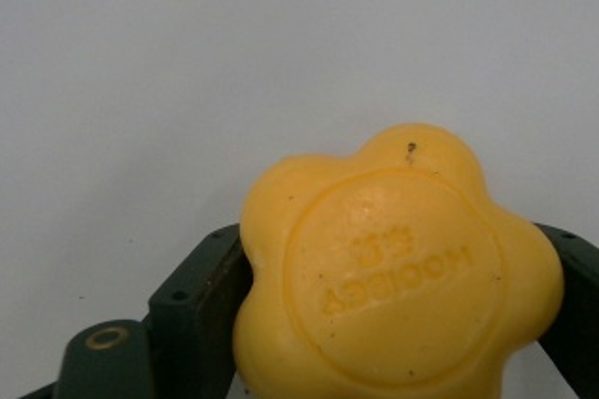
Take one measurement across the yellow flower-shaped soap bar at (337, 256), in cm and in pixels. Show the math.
True size: about 5.3 cm
Edges: (246, 203), (507, 356)
Size in the image = sqrt((507 - 246)^2 + (356 - 203)^2) = 303 px
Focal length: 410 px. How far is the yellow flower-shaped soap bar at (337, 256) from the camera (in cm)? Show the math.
Distance from the camera = focal length * true size / size in the image = 410 * 5.3 / 303 = 7.2 cm
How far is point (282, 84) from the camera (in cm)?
12.1
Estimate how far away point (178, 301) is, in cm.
6.6
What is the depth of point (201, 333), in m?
0.07
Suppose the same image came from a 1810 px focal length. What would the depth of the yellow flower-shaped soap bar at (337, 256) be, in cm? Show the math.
Distance from the camera = focal length * true size / size in the image = 1810 * 5.3 / 303 = 31.7 cm
